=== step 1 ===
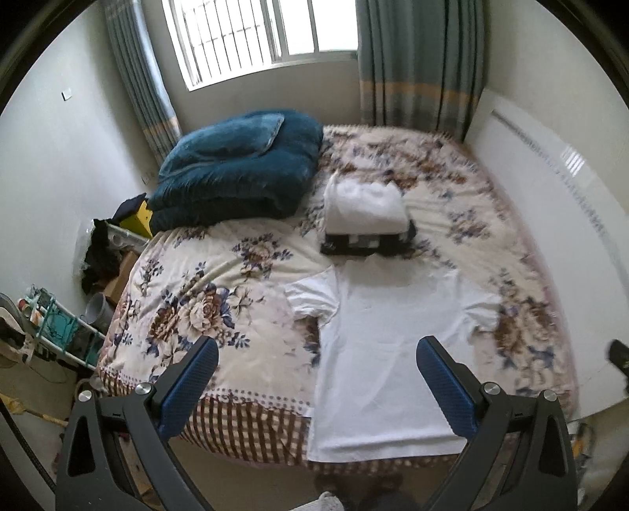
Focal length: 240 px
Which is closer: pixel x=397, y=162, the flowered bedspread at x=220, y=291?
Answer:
the flowered bedspread at x=220, y=291
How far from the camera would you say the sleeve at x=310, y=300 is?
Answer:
31.1 inches
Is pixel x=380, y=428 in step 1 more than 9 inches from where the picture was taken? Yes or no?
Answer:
yes
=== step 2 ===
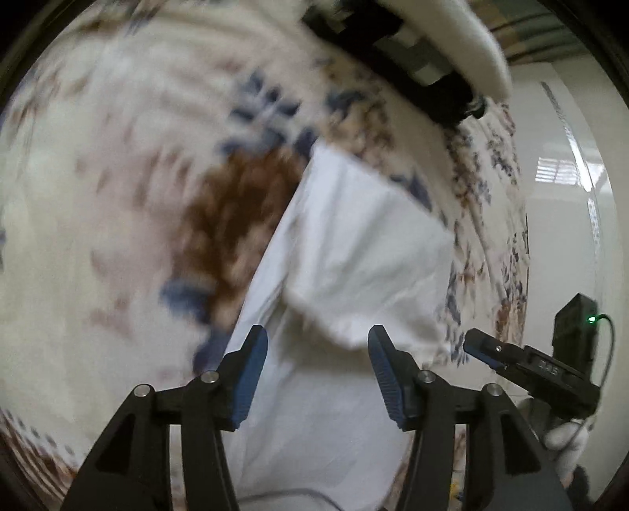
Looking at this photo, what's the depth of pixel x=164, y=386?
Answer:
5.5 inches
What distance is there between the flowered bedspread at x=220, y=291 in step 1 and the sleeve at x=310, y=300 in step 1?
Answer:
14.5 inches
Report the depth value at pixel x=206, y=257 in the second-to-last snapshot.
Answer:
40.6 inches
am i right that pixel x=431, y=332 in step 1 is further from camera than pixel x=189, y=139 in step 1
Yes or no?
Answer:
no
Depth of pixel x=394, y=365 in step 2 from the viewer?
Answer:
3.3 inches
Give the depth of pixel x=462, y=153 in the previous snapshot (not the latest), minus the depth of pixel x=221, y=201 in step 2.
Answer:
48.0 inches
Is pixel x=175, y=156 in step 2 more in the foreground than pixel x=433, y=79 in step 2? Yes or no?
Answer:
yes
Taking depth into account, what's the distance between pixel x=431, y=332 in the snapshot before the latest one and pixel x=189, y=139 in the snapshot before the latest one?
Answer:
64.4 inches
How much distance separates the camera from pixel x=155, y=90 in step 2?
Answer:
5.1 inches
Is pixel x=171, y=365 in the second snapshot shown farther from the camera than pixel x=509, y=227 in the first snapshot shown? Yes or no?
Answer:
no
